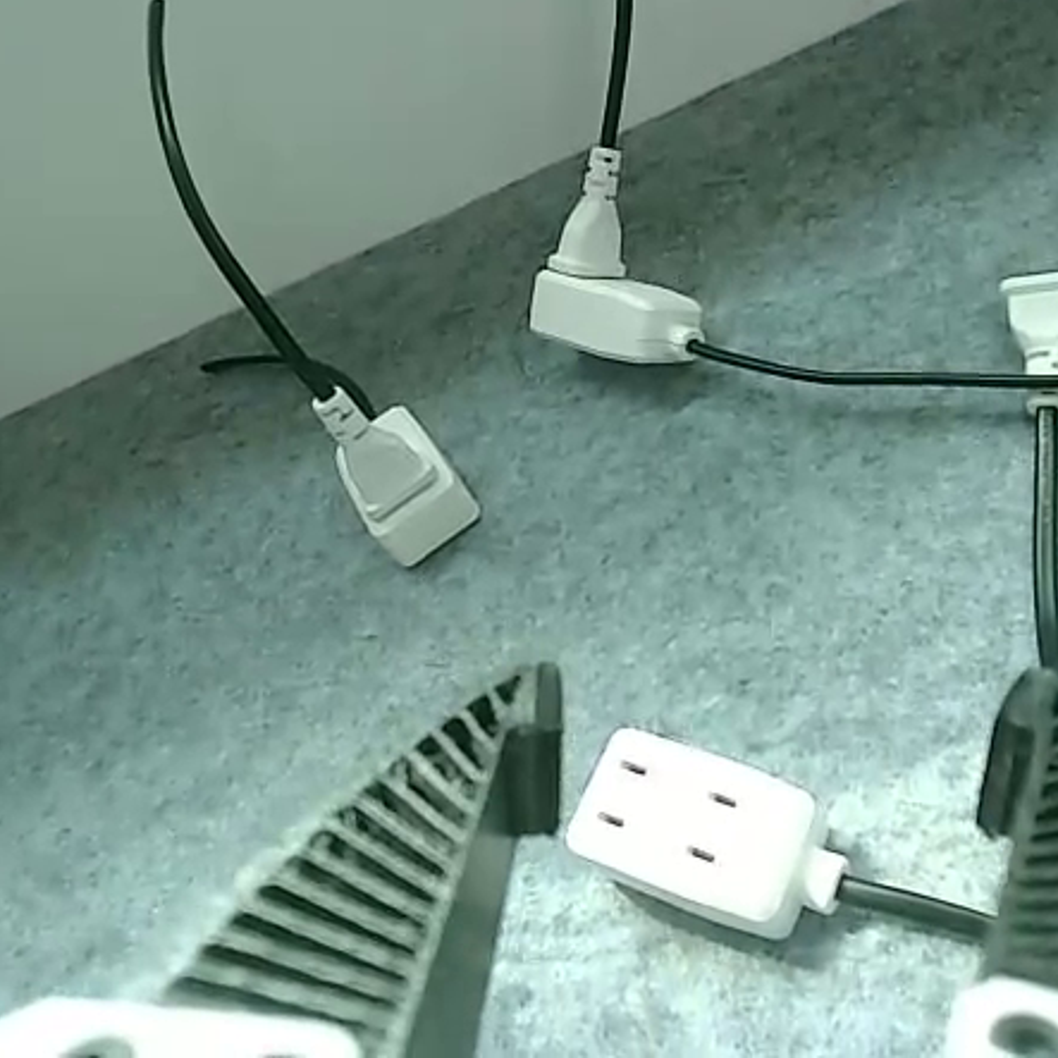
What would a ruler say the white outlet socket is, lengthwise? Approx. 55mm.
Is it the white outlet socket or the loose plug that's farther from the camera? The loose plug.
In the real world, how wide is the white outlet socket? Approx. 31mm.
